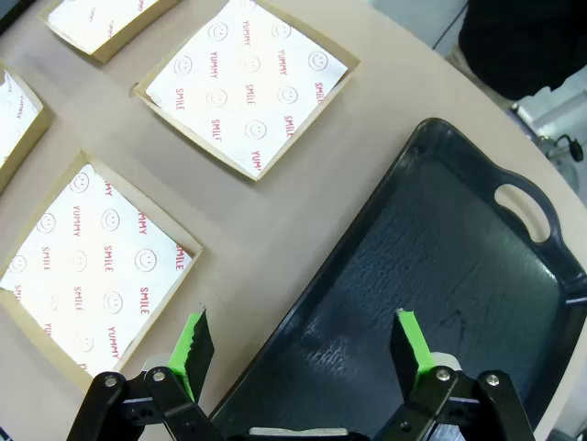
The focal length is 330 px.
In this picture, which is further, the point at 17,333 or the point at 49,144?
the point at 49,144

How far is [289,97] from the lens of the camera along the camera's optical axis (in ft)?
0.889

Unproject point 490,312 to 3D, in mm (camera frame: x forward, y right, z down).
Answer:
(265, 178, 78)

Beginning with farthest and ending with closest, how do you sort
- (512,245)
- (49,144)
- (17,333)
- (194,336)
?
(512,245) → (49,144) → (17,333) → (194,336)

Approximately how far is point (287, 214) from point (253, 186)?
0.113 ft

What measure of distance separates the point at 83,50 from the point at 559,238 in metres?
0.517

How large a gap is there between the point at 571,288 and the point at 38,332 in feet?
1.719

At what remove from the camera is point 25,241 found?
20.2 cm

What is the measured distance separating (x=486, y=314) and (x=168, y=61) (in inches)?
13.99

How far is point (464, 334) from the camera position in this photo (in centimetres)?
25.8

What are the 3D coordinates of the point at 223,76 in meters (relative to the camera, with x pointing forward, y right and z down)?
(0.260, -0.064, -0.129)

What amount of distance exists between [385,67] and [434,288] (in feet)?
0.697

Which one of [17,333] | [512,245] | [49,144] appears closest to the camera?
[17,333]

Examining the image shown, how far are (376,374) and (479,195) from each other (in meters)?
0.188

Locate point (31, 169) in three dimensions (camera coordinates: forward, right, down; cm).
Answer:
(23.0, -24.2, -5.3)

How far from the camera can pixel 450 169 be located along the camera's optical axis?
11.13 inches

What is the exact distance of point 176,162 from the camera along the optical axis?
0.249 m

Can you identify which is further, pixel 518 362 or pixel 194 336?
pixel 518 362

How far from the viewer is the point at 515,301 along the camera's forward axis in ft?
0.891

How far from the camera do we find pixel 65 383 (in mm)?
208

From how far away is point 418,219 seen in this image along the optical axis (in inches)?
10.57

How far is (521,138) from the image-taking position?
302 millimetres

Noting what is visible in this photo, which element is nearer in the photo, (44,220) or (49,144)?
(44,220)
